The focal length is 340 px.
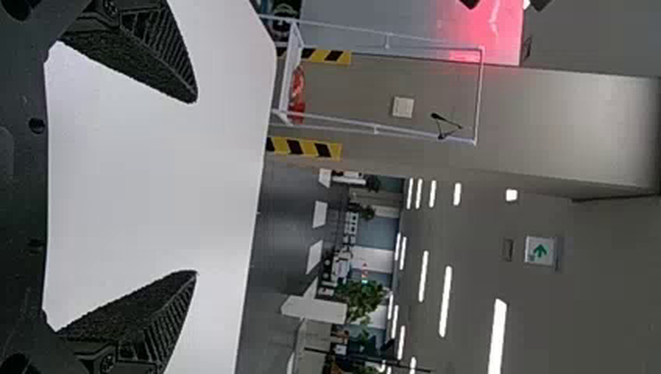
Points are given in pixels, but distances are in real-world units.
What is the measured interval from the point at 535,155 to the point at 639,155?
0.588 meters

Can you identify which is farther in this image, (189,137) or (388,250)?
(388,250)

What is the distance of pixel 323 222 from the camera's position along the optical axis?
828.2 cm

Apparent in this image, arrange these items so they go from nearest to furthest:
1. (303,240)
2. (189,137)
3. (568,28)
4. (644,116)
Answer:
(189,137)
(644,116)
(568,28)
(303,240)

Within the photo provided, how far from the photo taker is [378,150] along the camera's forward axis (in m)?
2.162

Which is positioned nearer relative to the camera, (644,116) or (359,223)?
(644,116)

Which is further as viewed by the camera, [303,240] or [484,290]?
[303,240]

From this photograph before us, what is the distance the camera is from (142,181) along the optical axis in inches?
12.61

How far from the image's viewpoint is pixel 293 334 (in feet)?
19.799

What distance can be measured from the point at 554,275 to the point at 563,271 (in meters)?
0.141

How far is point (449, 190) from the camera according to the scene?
7.116 meters

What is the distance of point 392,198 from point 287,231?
10.191 m

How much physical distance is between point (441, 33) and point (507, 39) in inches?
16.86

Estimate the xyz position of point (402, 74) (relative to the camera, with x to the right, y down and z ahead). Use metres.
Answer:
(0.471, -0.728, 2.195)

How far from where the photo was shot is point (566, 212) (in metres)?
2.856

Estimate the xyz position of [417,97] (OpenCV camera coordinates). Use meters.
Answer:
(0.554, -0.568, 2.167)

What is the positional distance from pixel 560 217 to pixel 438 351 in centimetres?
446.4

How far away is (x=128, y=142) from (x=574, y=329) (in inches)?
129.05

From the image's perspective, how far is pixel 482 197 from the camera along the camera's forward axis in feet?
16.580

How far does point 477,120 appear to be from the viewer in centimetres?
190.4

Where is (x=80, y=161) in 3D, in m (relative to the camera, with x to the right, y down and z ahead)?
(-0.189, -0.018, 0.252)

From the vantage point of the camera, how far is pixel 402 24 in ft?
7.508

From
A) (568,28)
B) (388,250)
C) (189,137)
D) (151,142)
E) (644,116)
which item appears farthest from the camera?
(388,250)
